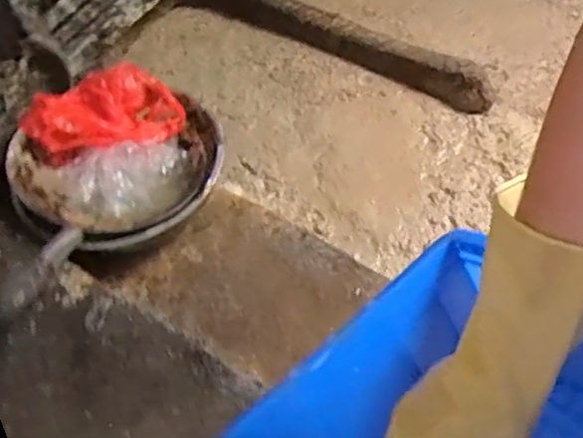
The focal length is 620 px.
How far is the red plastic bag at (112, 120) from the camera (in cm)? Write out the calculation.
Opposite edges: (20, 128), (173, 92)
True size ≈ 23.3 cm
Apparent size = √((173 − 20)² + (128 − 92)²) = 157 px
Distance = focal length × true size ÷ apparent size = 620 × 23.3 ÷ 157 = 92.0 cm
